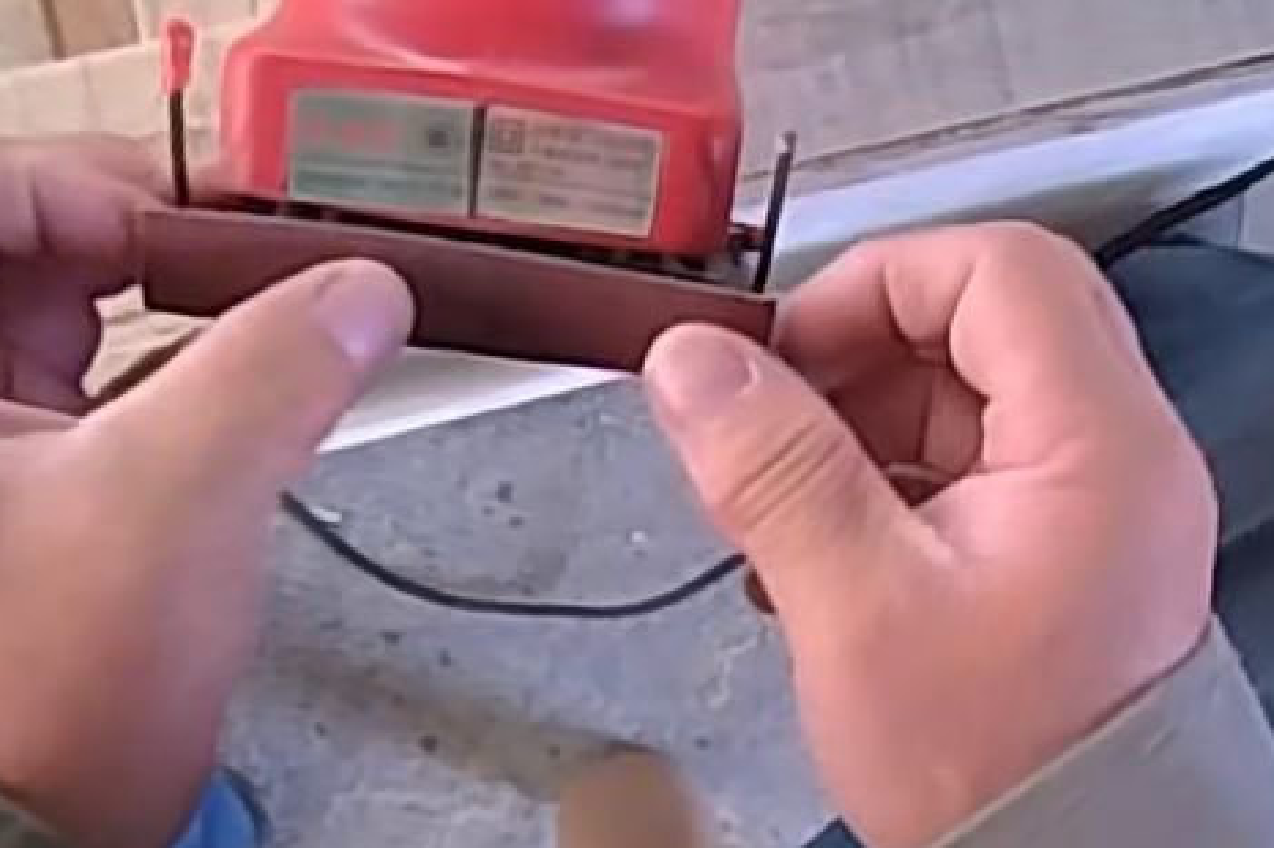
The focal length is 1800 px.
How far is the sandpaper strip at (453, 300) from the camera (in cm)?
32.2
